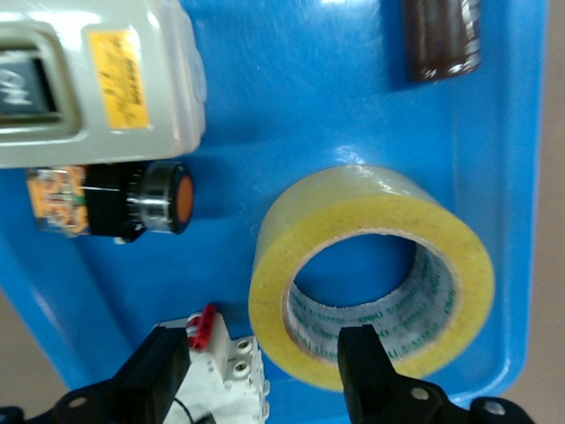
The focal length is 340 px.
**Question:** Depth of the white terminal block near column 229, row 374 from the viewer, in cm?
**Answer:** Close to 19.8 centimeters.

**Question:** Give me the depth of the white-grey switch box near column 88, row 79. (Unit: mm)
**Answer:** It's roughly 112 millimeters from the lens.

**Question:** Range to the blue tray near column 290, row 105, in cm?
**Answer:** It's 16.7 centimeters away.

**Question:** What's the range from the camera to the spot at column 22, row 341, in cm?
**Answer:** 21.9 centimeters, roughly.

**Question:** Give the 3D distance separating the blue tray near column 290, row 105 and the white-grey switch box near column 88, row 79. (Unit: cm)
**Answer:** Around 8.8 centimeters, point to point.

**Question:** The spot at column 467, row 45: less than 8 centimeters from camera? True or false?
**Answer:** False

